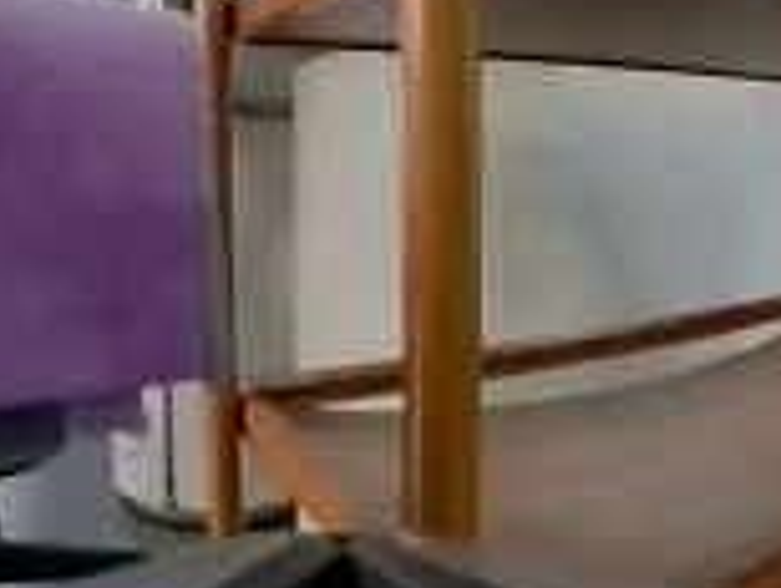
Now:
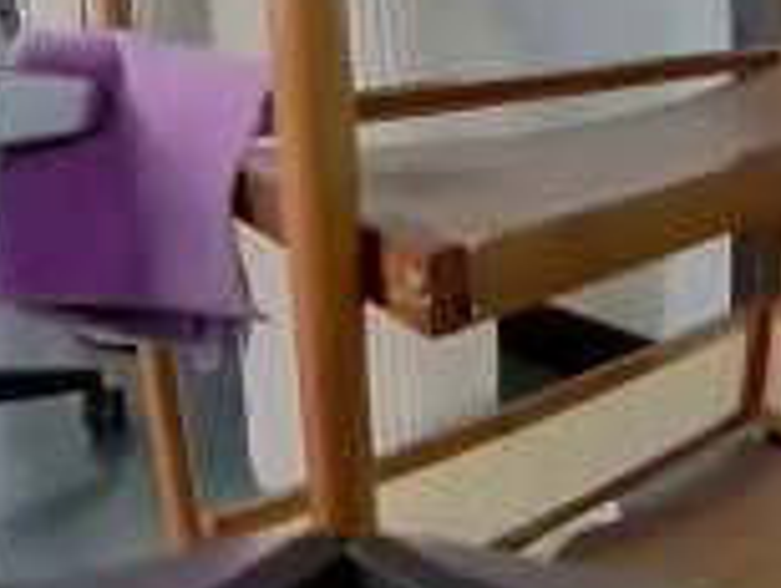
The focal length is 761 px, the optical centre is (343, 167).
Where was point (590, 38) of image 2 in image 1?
[666, 254]
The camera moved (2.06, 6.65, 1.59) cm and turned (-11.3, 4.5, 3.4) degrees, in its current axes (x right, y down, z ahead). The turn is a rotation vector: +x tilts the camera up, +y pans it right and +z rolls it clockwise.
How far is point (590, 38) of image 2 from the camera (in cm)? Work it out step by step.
Match in image 1: (666, 254)
Lens distortion: too large to triangulate
Depth ≈ 92.0 cm
